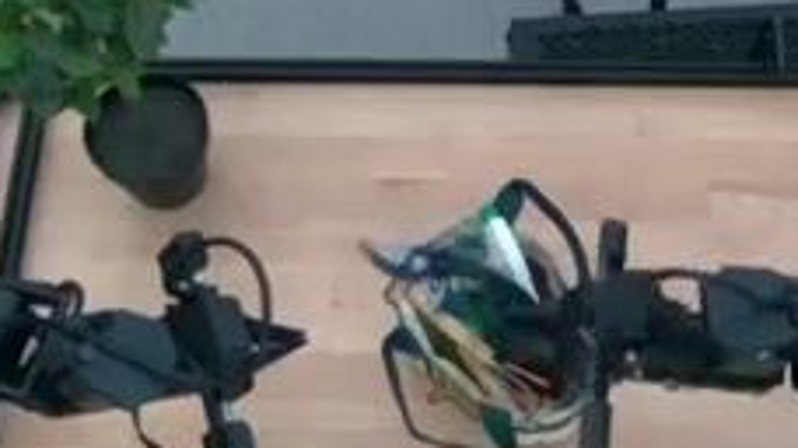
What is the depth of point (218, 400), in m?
0.835
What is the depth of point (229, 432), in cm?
80.5
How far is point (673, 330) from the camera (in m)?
0.797
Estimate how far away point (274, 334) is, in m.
0.870
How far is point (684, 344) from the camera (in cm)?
79.2
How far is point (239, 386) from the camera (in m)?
0.830
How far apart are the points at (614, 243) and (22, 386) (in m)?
0.426
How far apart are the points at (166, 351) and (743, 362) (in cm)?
40.1
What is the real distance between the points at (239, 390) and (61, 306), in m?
0.149
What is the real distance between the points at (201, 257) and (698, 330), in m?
0.369
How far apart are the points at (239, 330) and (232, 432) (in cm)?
7.9
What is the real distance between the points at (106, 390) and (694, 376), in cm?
40.5
